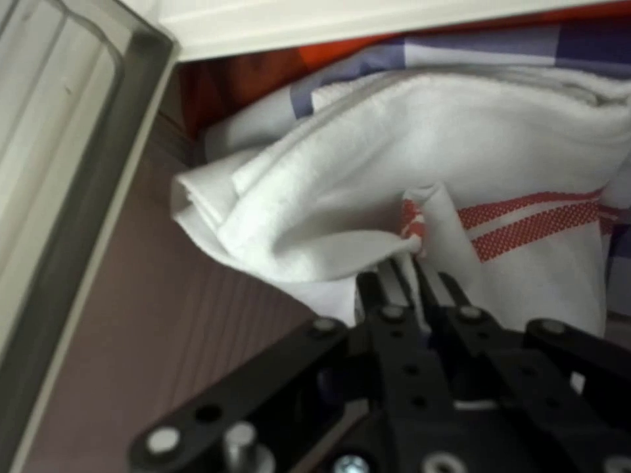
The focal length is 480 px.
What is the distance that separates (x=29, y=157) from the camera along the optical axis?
125 mm

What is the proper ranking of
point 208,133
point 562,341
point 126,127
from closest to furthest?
point 562,341 → point 126,127 → point 208,133

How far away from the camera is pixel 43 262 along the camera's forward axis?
127 mm

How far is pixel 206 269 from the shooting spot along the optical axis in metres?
0.23

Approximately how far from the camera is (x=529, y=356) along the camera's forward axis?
10.4 cm

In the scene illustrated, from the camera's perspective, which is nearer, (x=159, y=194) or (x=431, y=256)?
(x=431, y=256)

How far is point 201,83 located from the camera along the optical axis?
0.634 feet

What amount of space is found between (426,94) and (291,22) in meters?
0.04

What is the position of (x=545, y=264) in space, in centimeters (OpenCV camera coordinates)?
(8.1, 1.0, 17.0)

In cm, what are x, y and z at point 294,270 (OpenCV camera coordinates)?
(-0.7, 1.1, 15.9)

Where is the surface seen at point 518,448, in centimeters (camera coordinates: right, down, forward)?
(3.6, 3.8, 8.7)

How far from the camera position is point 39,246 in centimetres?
12.6

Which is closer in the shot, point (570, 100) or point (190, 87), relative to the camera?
point (570, 100)

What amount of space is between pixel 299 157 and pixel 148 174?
0.08 m

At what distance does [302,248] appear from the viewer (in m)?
0.16

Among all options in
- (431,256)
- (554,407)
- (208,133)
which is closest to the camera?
(554,407)

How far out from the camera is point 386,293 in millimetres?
146

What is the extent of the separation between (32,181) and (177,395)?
0.13m

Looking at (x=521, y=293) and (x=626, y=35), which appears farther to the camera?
(x=521, y=293)

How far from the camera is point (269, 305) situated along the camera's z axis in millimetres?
274

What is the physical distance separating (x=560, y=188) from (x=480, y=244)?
3.3 cm
